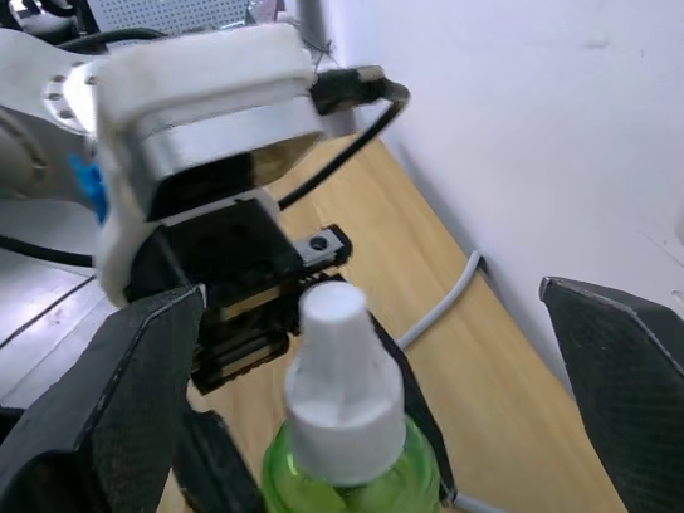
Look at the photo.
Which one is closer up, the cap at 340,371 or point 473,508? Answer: the cap at 340,371
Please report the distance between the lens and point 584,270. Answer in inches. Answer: 11.9 inches
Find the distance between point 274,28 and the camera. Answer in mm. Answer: 106 millimeters
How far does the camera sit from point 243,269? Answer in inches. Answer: 5.6 inches
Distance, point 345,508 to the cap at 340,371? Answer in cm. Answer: 3.6 centimeters
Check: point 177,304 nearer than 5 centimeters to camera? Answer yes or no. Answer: no
